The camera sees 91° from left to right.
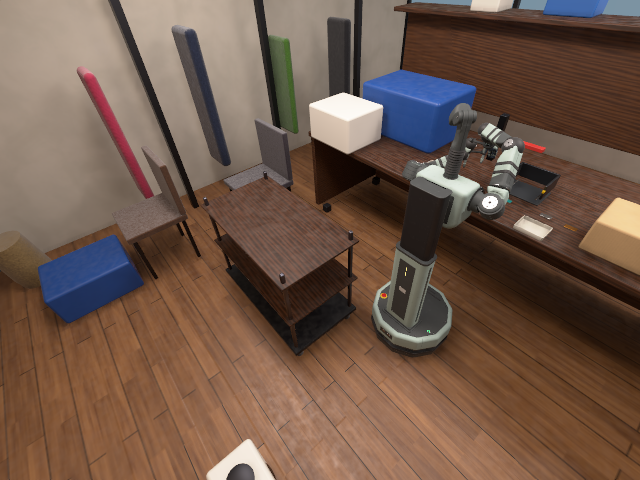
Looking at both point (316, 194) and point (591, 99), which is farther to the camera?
point (316, 194)

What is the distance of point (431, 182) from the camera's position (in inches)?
56.67

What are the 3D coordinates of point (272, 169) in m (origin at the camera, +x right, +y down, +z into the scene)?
(-0.460, -0.683, 3.040)

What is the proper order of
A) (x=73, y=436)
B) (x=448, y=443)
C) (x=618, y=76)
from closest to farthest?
(x=448, y=443), (x=73, y=436), (x=618, y=76)

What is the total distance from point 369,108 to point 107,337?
2.60 meters

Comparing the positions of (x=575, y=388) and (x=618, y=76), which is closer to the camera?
(x=575, y=388)

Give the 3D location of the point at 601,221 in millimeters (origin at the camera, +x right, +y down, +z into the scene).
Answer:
(1300, -85, 1450)

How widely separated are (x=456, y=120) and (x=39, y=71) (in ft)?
10.11

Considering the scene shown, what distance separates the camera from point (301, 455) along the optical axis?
1.74 meters

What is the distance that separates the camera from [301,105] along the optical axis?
4.14 metres

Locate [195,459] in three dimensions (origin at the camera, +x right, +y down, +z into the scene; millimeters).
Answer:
(-694, 1223, 1750)

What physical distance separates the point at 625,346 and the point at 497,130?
1.81 meters

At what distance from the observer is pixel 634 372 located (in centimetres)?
196.9

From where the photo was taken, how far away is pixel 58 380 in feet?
6.97

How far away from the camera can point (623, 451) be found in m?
1.68

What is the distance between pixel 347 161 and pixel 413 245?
1.85 metres

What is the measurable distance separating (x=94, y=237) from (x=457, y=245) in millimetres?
3591

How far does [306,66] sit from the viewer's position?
3.90 meters

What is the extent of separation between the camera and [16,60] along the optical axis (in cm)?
233.5

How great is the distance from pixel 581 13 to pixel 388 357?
256.3 cm

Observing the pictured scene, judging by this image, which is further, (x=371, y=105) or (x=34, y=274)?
(x=34, y=274)

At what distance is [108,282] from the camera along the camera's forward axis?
2.48 m

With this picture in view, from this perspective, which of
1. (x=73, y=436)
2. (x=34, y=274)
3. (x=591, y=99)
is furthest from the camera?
(x=34, y=274)
